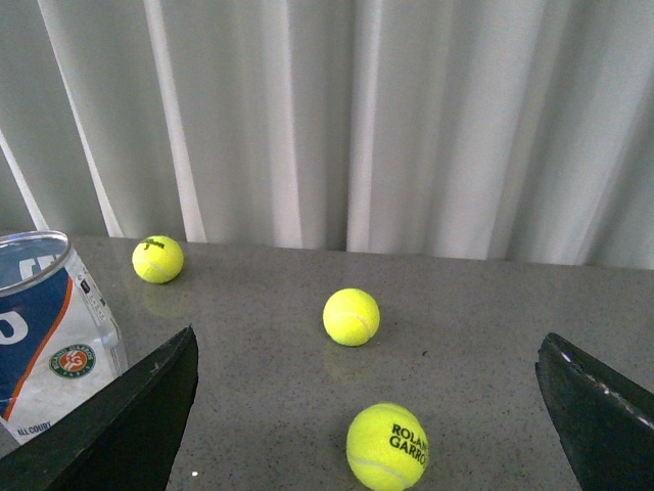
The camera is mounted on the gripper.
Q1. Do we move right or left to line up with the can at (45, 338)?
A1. Left, no doubt.

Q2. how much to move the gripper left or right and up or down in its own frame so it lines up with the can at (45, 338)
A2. The gripper should go 17.3 centimeters to the left and 9.3 centimeters down.

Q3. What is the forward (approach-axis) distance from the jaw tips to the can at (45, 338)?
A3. 10.2 centimeters.

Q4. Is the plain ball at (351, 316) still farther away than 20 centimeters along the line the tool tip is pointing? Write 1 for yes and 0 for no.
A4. 1

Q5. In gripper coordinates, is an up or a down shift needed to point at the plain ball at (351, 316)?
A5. Go down.

